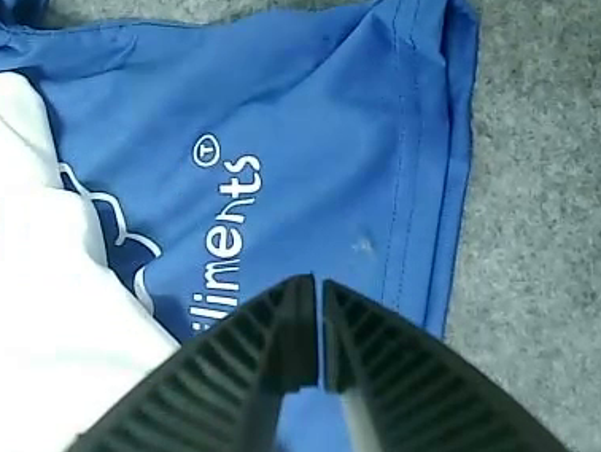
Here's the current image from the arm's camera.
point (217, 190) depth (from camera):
0.278 m
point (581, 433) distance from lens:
0.260 m
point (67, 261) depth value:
0.281 m
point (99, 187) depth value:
0.293 m
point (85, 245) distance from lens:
0.279 m
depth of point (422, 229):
0.261 m
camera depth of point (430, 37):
0.241 m
